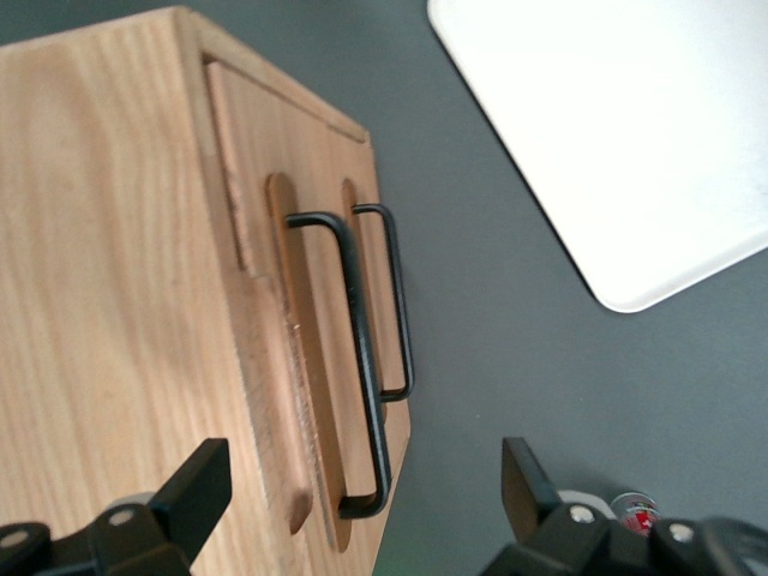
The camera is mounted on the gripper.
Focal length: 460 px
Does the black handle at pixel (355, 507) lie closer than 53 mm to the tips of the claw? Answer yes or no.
no
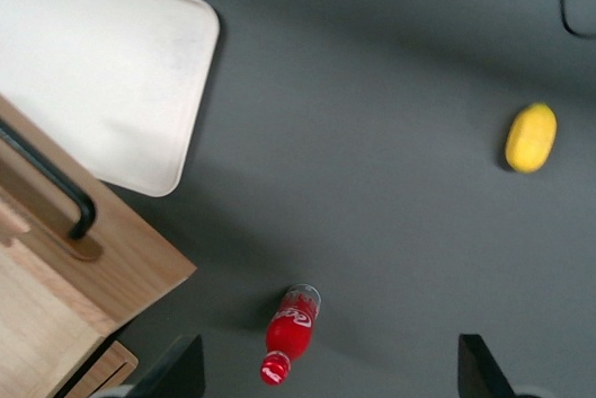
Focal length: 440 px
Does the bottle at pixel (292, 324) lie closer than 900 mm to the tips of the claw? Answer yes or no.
yes
